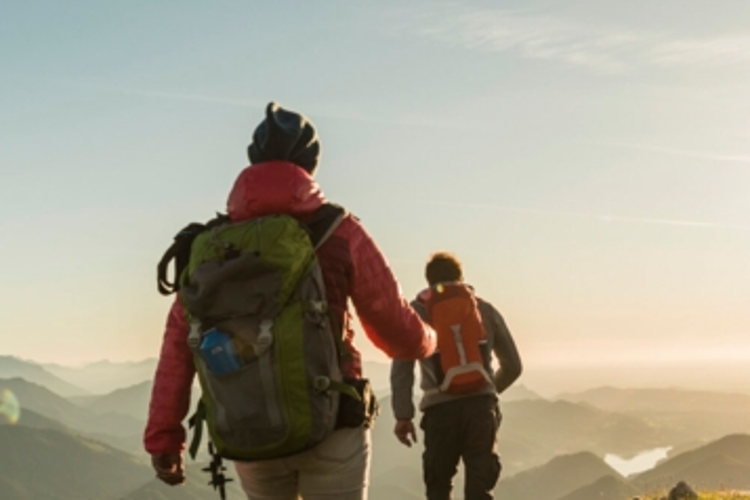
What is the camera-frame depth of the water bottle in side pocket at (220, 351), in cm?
557.4
